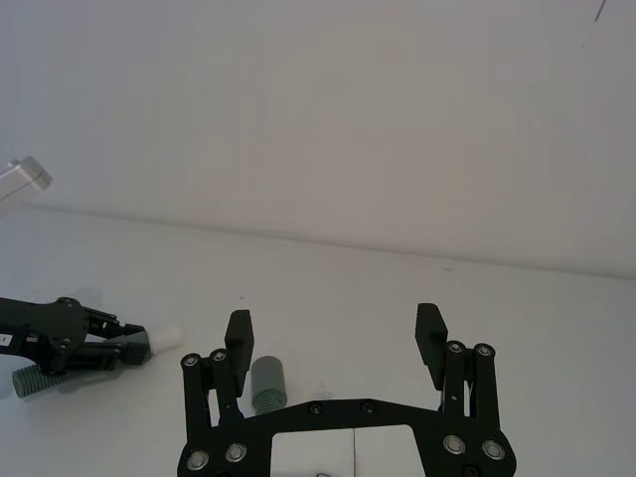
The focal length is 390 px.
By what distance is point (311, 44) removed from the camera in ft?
1.605

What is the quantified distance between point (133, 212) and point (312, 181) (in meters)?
0.320

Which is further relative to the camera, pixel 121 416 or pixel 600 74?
pixel 600 74

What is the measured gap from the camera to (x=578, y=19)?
44.2 centimetres

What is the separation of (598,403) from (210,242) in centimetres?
50.1

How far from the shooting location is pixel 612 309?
1.514ft

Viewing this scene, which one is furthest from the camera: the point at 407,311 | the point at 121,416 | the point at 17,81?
the point at 17,81

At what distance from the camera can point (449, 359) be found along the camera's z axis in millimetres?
142

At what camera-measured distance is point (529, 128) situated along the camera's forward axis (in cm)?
50.1

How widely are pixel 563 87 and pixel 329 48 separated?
0.293m

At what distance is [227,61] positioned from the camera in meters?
0.518

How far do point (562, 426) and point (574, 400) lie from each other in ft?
0.116

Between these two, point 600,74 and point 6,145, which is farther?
point 6,145

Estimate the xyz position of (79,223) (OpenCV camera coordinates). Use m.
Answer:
(-0.386, -0.025, 0.620)

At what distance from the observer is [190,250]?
1.855ft

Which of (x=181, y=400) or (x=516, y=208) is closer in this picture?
(x=181, y=400)

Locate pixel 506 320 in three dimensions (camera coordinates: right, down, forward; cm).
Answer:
(20.7, 9.1, 43.2)

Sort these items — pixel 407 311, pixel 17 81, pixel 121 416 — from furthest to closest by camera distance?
pixel 17 81 → pixel 407 311 → pixel 121 416

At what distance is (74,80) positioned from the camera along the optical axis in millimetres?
564

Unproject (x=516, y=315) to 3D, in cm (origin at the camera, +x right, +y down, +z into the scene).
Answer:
(22.2, 8.7, 44.0)

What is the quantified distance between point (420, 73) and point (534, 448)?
1.370 feet

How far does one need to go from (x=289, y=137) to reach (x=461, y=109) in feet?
0.766

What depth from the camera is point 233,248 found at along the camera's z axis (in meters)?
0.574
